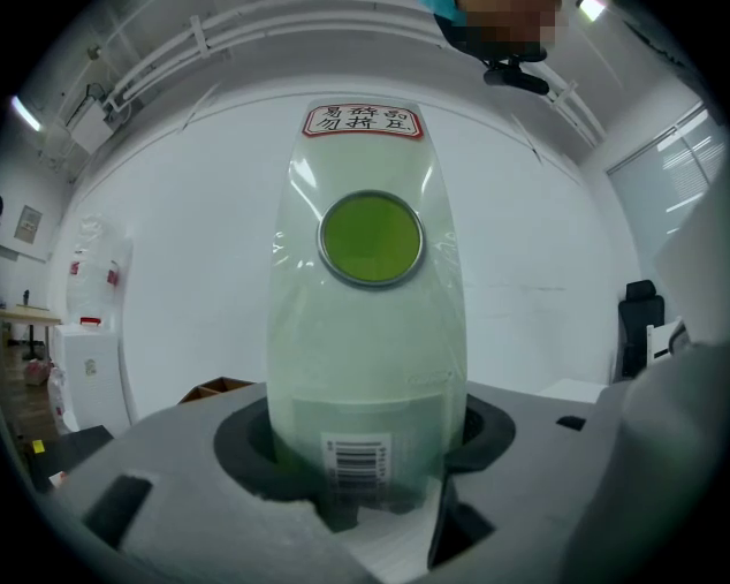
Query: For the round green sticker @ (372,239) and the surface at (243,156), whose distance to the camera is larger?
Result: The surface at (243,156)
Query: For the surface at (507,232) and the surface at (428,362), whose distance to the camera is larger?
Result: The surface at (507,232)
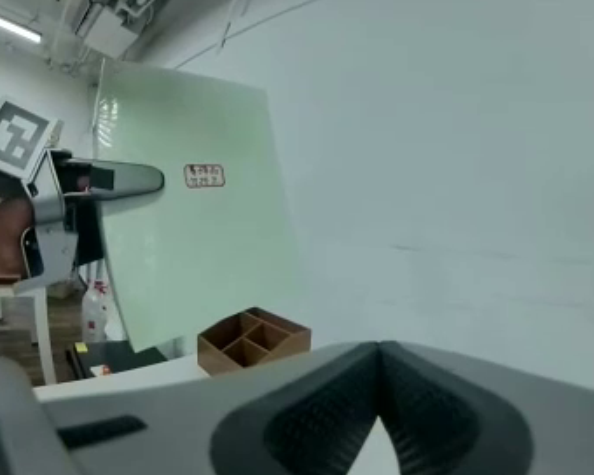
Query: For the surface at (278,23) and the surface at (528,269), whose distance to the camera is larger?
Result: The surface at (278,23)
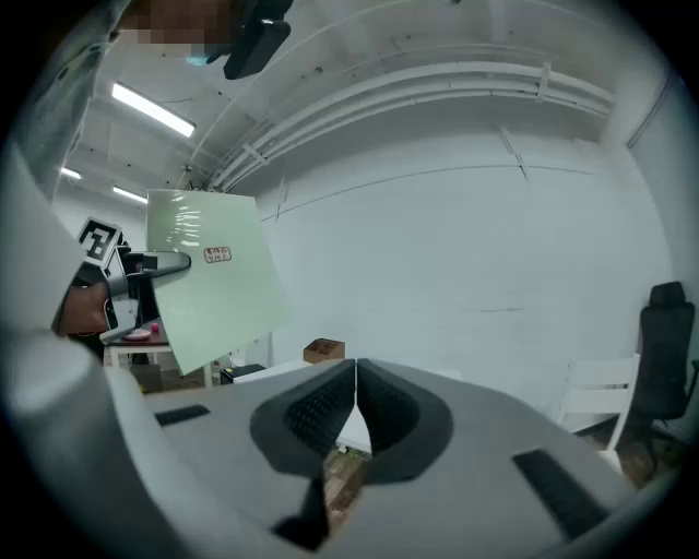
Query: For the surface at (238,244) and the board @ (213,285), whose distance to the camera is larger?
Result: The surface at (238,244)
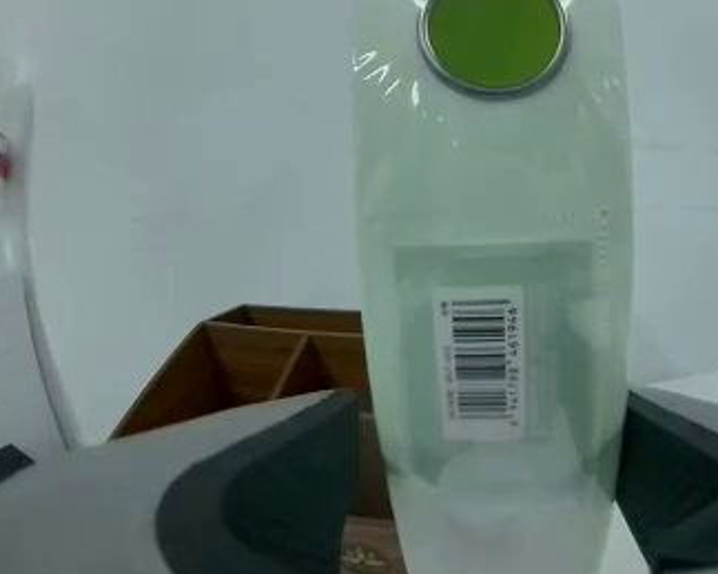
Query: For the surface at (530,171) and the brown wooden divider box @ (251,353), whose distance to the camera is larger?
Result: The brown wooden divider box @ (251,353)
